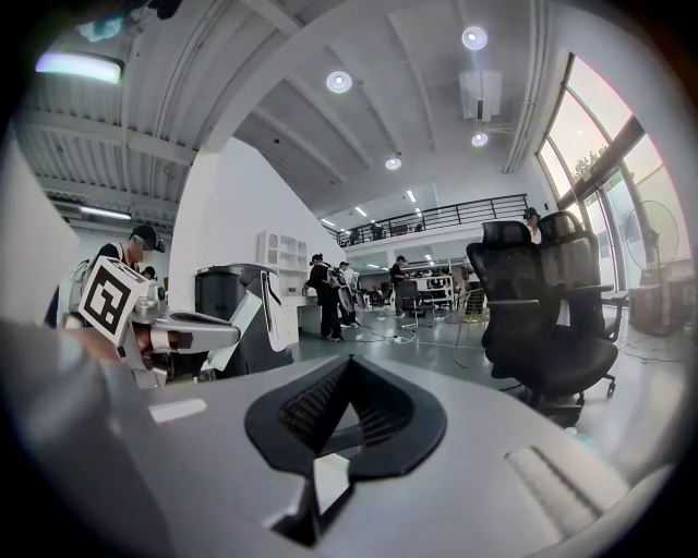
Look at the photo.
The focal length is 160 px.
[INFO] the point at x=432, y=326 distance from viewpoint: 3.099m
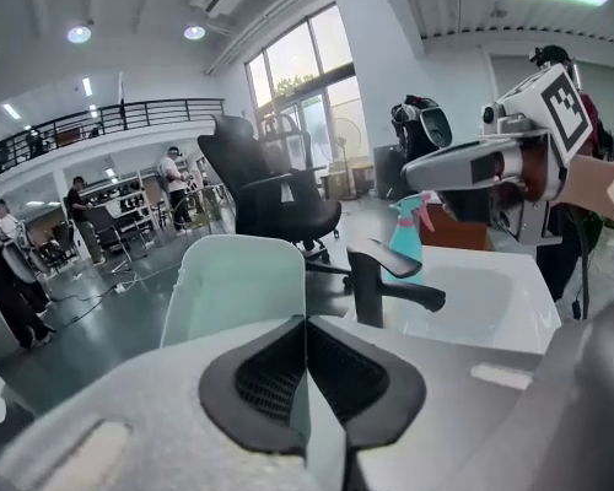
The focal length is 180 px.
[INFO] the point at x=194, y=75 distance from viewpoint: 3.734m
